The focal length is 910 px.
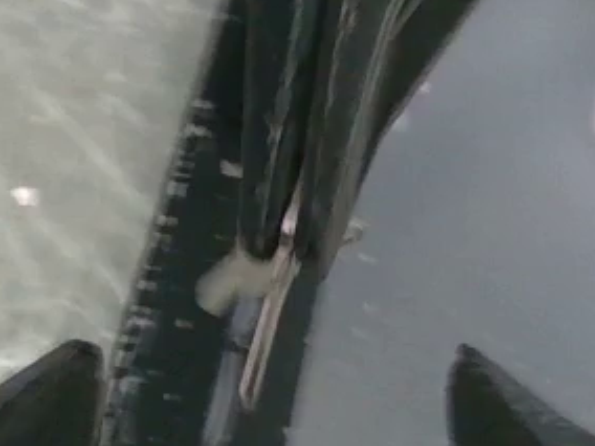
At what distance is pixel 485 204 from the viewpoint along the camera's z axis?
27.26 inches

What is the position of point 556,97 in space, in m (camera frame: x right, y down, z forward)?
(0.224, -0.108, 0.784)

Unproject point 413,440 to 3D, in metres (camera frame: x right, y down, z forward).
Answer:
(0.077, 0.144, 0.592)

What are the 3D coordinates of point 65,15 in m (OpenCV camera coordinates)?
(-0.128, -0.114, 0.505)

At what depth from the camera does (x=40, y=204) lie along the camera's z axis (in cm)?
47.2

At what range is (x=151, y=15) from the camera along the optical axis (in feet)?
1.775

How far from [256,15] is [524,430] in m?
0.069

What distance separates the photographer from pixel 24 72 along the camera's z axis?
1.582 feet

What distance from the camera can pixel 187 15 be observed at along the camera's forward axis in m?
0.557

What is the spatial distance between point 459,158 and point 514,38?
0.144 m

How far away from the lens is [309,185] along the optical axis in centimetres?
13.7

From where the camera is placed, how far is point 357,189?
0.465 ft

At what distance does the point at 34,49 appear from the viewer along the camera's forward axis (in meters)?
0.490

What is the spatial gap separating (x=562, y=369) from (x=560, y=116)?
0.725ft

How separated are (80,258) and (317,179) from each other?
1.190ft

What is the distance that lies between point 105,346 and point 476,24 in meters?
0.422

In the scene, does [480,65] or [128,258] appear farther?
[480,65]

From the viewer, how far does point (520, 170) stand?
2.394 ft

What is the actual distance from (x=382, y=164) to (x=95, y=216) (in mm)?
224
